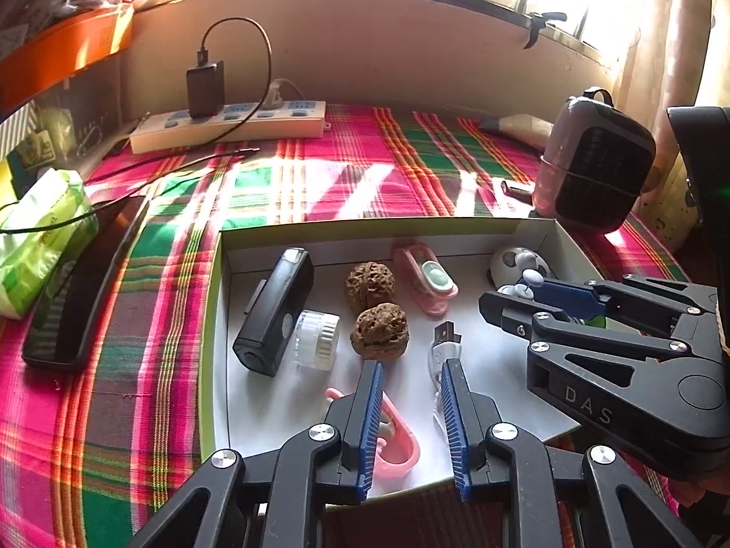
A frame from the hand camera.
If someone pokes the right side of the pink clip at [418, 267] from the camera's perspective, does it slide closer or farther with respect to the white power strip?
closer

Scanning the image column by column from right to left, which do you reach first, the pink clip or the white power strip?
the pink clip

If they were matching objects, which would take up more pixels in this wrist-camera shot, the pink clip or the white power strip?
the pink clip

